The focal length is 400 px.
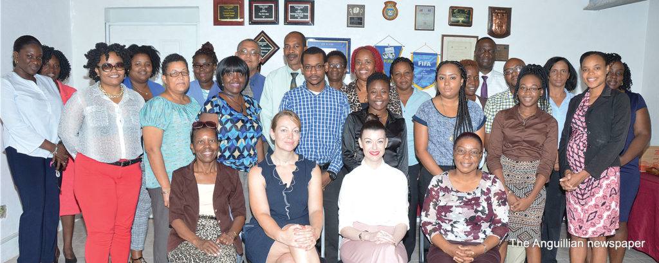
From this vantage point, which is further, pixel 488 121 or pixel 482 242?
pixel 488 121

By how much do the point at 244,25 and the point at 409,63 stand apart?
113 inches

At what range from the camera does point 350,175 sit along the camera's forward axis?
9.12ft

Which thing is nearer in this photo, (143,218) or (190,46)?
(143,218)

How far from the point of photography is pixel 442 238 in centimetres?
259

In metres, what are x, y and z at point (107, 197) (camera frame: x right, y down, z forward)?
(-1.54, 0.46, 2.80)

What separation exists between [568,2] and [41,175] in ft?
21.1

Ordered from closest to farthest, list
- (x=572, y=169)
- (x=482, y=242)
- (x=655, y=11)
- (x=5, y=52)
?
1. (x=482, y=242)
2. (x=572, y=169)
3. (x=5, y=52)
4. (x=655, y=11)

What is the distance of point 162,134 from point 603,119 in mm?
3138

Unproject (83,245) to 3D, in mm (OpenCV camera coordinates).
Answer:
(-2491, 1159, 4090)

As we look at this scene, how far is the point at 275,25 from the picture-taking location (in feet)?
18.0

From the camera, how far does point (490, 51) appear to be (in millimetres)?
4559

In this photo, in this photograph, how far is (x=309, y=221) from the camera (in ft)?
8.89

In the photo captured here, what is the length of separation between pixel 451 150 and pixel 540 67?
0.92 meters

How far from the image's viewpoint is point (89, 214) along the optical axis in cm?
277

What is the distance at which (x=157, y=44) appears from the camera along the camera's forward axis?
561 cm

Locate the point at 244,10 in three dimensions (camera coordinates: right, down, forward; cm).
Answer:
(-115, -163, 546)

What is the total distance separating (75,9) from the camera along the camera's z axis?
5395 millimetres

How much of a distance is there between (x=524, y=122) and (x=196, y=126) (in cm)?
232

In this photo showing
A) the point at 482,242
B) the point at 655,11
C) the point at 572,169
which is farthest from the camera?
the point at 655,11

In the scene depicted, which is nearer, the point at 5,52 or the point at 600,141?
the point at 600,141

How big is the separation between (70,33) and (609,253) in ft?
21.5

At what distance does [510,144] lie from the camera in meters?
2.98
